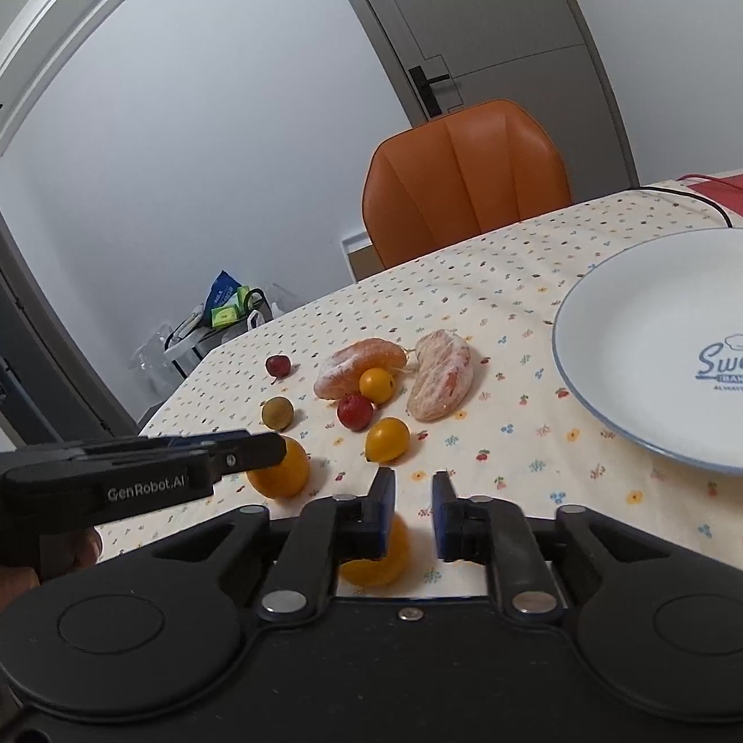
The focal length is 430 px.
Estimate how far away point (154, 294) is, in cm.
211.6
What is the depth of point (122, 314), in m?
2.196
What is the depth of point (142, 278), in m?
2.057
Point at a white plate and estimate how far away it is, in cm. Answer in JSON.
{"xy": [711, 347], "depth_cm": 19.8}
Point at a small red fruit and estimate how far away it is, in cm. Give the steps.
Position in the image: (355, 411)
Endpoints: (344, 426), (364, 397)
Span in pixels = √((364 − 344)² + (426 − 397)²) = 35 px
Real span ≈ 2.4 cm
Distance = focal length × real span ÷ span in pixels = 430 × 2.4 ÷ 35 = 29.5 cm
